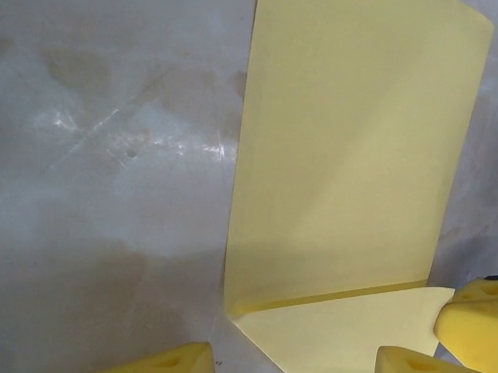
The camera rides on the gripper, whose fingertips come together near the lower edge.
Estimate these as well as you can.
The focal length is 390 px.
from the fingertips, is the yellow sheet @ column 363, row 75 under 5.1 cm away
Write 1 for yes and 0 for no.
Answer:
0
